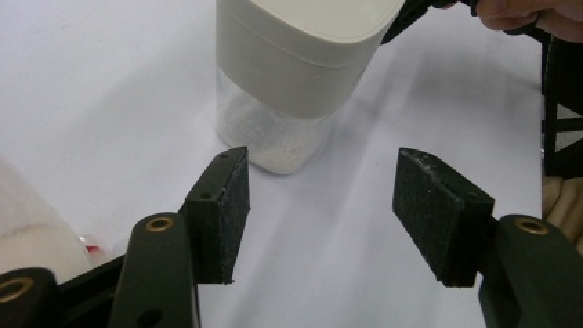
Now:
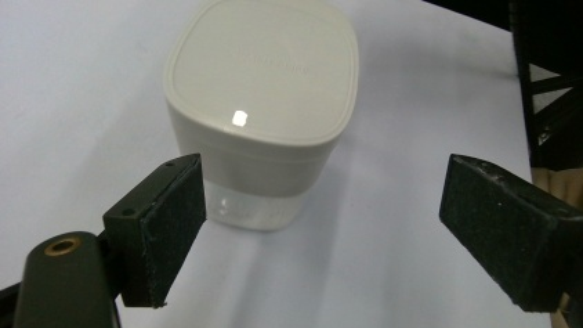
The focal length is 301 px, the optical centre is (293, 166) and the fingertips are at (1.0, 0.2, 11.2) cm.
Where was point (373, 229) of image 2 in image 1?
[384, 189]
